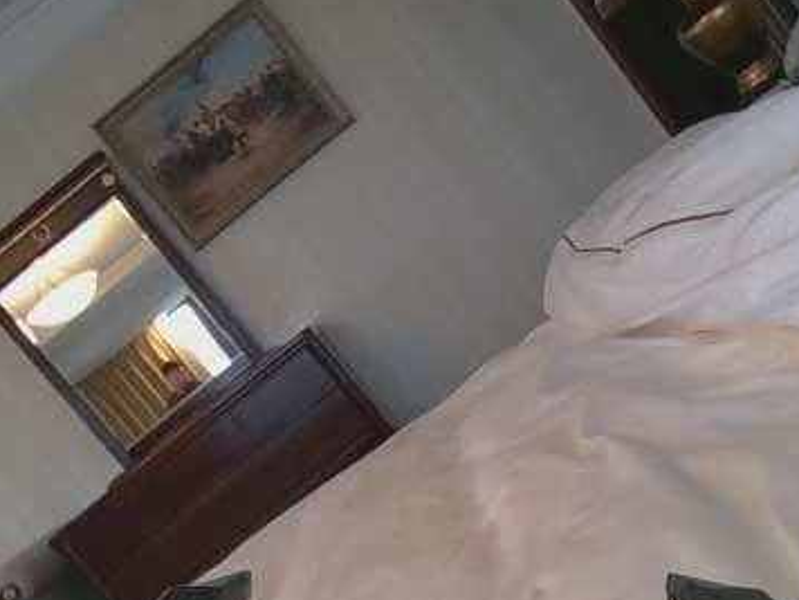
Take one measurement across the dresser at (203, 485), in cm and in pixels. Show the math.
Real span ≈ 114.3 cm
Edge pixels: (83, 574), (351, 377)
Apparent span = √((351 − 83)² + (574 − 377)²) = 333 px
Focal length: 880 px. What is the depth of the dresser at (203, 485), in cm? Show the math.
Distance = focal length × real span / apparent span = 880 × 114.3 / 333 = 302.1 cm
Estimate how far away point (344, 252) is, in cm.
342.6
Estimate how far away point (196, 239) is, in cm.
337.9
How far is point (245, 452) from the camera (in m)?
3.02
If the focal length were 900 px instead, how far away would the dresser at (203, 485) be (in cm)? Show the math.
Distance = focal length × real span / apparent span = 900 × 114.3 / 333 = 308.9 cm
